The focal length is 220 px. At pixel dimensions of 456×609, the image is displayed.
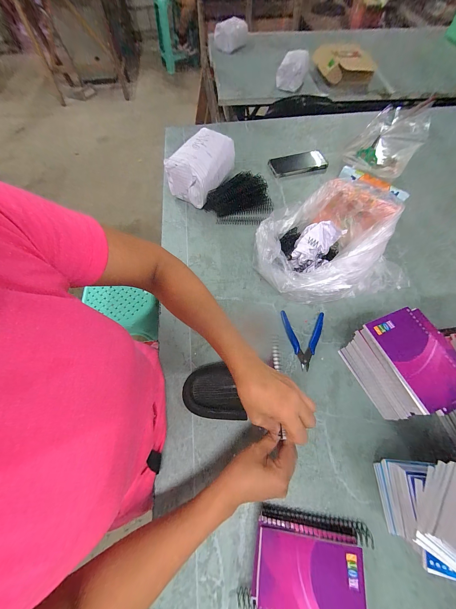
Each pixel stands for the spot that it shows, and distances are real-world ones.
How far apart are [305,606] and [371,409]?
10.55 inches

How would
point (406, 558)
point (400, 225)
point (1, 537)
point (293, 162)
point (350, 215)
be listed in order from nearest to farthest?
point (1, 537) < point (406, 558) < point (350, 215) < point (400, 225) < point (293, 162)

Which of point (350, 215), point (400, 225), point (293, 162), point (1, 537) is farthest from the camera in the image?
point (293, 162)

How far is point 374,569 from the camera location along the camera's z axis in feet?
0.99

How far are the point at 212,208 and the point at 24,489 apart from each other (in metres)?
0.61

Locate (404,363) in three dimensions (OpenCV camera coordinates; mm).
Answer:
(244, 82, 305)

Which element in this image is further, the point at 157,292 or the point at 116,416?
the point at 157,292

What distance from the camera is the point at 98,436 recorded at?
0.19 m

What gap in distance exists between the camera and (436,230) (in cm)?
59.1

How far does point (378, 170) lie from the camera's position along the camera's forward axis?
0.61 metres

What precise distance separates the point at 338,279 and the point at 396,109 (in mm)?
673

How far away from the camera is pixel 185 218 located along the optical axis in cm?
59.2

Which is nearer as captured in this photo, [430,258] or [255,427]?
[255,427]

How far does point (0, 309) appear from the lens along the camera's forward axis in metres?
0.16

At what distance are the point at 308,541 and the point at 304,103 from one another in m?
1.62

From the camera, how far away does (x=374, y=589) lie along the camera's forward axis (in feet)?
0.96

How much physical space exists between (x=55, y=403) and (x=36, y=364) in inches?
1.33

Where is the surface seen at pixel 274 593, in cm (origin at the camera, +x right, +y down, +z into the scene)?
(5.7, 35.4, 27.1)

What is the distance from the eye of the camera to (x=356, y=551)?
28.6cm

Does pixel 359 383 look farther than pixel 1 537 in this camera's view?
Yes

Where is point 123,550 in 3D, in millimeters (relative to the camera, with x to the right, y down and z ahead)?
(-119, 280, 251)

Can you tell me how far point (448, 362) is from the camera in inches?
12.03

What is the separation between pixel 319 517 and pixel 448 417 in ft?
0.83
